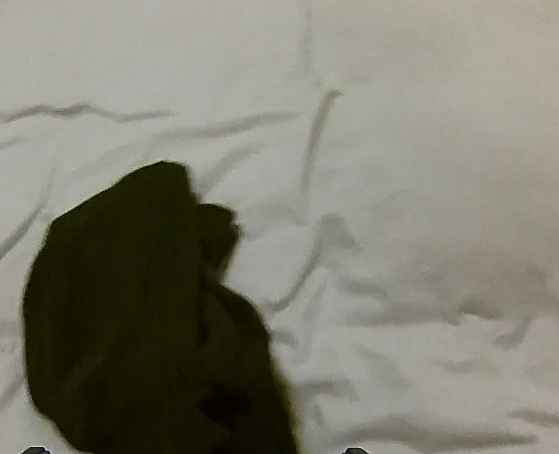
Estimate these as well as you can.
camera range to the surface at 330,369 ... 39.1 cm.
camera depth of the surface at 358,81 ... 49.8 cm.
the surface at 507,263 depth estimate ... 39.8 cm.
